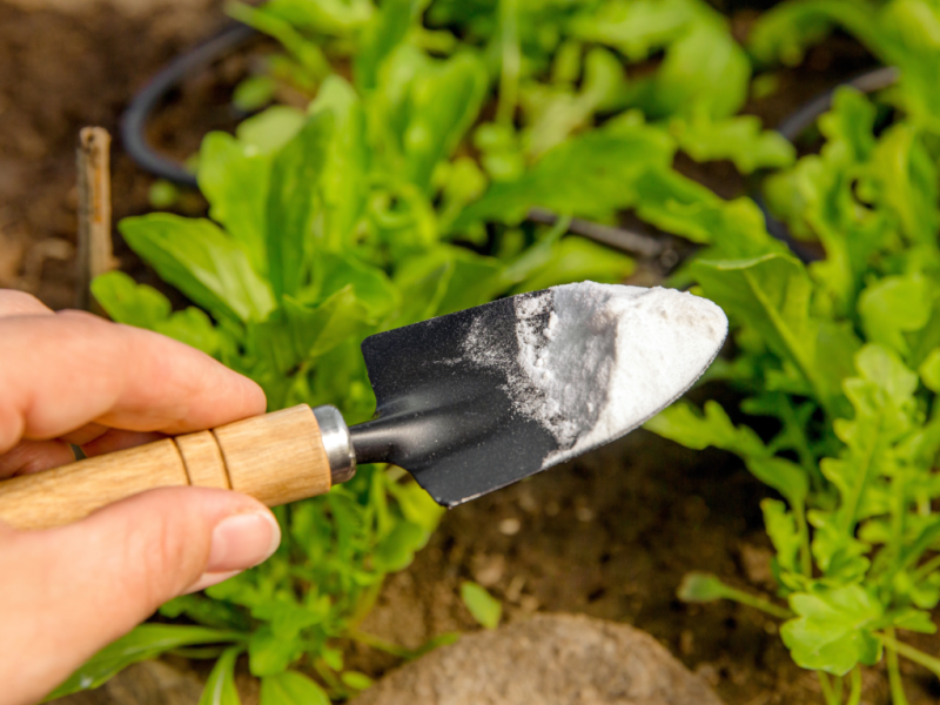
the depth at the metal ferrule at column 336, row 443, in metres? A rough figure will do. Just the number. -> 0.23
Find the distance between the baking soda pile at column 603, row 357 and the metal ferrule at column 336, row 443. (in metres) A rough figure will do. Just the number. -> 0.06
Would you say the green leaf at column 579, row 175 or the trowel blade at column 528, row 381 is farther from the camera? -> green leaf
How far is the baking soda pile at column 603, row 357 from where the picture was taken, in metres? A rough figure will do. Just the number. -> 0.24
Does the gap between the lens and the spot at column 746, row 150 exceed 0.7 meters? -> nope
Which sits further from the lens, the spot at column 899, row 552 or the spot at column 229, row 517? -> spot at column 899, row 552
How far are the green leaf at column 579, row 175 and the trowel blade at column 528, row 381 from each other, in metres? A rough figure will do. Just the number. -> 0.13
